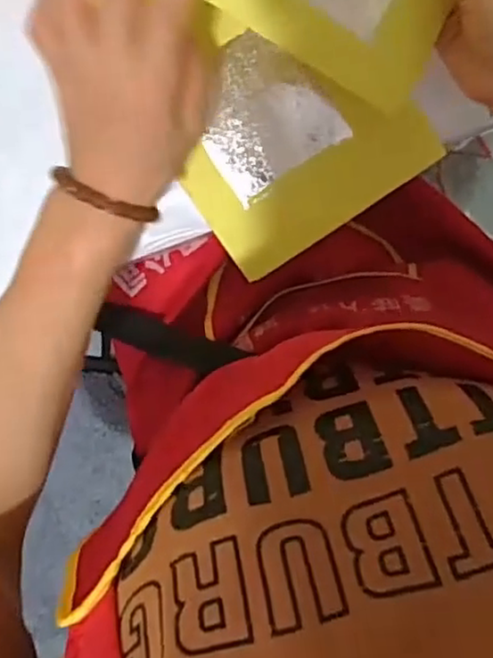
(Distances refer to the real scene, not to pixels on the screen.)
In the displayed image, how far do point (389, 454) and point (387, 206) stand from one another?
0.386 m

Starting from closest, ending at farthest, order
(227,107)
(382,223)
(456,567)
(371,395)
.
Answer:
(456,567)
(371,395)
(227,107)
(382,223)

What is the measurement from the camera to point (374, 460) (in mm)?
233

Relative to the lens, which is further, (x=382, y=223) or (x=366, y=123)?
(x=382, y=223)

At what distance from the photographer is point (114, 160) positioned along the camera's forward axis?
0.309 meters

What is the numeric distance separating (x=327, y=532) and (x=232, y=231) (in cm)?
26.1

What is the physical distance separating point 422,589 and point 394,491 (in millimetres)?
30

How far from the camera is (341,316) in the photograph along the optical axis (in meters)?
0.456

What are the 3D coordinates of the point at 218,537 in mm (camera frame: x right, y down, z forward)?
(-9, 63, 228)

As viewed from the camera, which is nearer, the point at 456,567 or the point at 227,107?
the point at 456,567

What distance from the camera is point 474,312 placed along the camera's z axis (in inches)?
17.83

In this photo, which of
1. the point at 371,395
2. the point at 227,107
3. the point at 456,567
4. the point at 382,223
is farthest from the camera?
the point at 382,223

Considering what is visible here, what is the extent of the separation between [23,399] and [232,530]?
0.500 ft

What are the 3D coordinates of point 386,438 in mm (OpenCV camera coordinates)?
(48, 34, 237)

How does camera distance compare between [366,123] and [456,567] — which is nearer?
[456,567]

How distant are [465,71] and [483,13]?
33 mm

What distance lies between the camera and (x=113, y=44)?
27.8cm

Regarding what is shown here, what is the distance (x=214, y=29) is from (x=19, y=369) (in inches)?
9.84

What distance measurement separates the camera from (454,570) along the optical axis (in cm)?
20.5

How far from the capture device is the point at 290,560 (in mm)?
220

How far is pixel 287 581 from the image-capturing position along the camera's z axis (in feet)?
0.711

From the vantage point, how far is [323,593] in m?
0.213

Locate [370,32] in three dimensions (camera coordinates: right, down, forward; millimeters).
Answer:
(70, -167, 344)
